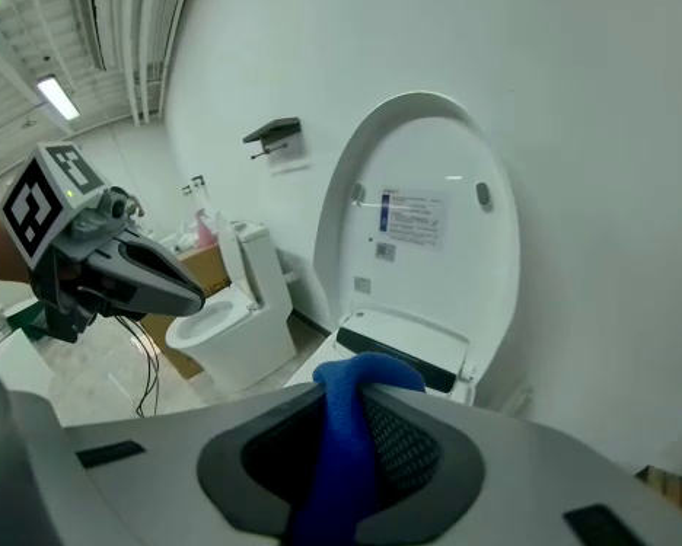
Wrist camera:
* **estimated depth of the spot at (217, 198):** 183.1 centimeters.
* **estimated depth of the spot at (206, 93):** 117.4 centimeters.
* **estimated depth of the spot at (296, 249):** 107.2 centimeters.
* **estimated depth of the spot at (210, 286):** 112.4 centimeters.
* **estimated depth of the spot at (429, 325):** 45.9 centimeters.
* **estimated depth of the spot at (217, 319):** 101.9 centimeters.
